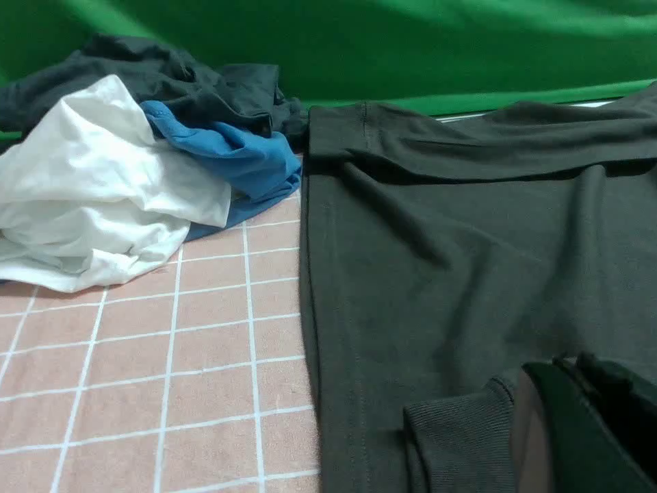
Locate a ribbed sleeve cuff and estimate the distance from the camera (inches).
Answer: (456, 431), 12 inches
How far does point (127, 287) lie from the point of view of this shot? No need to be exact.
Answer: 17 inches from the camera.
